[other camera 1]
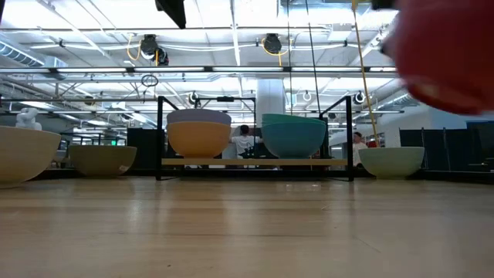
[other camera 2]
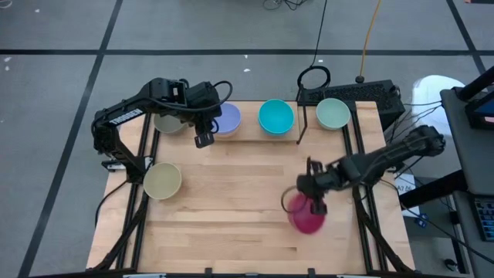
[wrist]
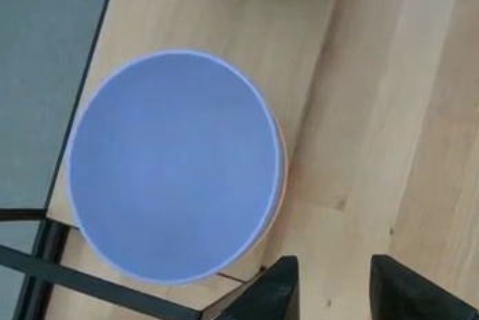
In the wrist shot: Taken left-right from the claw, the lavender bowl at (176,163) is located 10.1 cm left.
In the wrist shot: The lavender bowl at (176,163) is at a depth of 32.5 cm.
